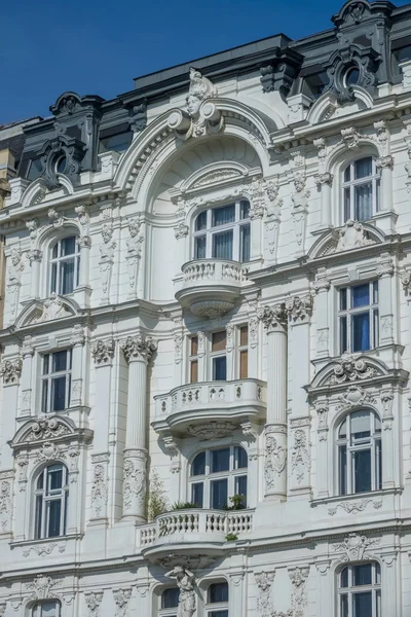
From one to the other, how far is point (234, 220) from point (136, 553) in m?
11.3

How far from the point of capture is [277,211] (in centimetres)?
5178

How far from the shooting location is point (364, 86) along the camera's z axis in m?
50.7

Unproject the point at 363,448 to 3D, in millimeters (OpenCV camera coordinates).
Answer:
(4565, 4059, 47625)

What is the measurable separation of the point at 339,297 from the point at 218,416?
5214mm

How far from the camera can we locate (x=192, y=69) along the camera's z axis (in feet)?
178

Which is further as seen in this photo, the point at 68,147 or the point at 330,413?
the point at 68,147

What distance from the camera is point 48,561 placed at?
52.6m

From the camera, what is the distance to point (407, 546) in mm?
45469

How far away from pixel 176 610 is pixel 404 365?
33.6ft

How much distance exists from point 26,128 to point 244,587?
20.3 m

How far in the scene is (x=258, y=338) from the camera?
51.3 meters

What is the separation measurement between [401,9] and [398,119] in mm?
4078

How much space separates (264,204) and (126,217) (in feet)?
17.8

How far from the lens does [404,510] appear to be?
150 ft

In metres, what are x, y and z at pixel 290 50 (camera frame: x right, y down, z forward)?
(2.74, -8.33, 53.25)

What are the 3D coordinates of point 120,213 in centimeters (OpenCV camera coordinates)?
(-286, -320, 5547)

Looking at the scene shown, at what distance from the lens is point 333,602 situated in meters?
46.3

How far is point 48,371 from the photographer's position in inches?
2186
